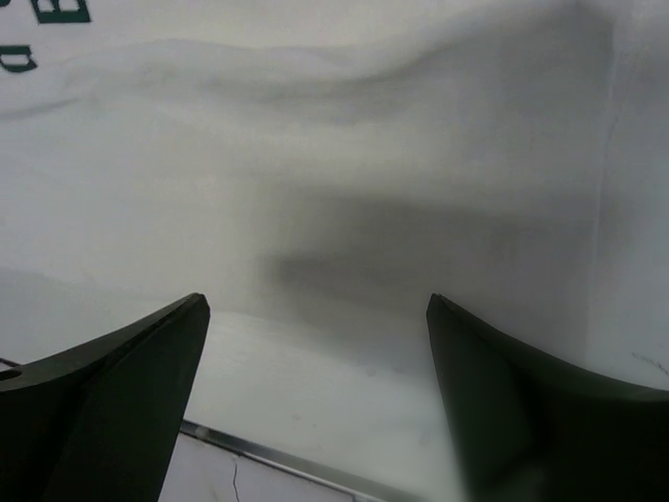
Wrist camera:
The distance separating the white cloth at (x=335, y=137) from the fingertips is 6cm.
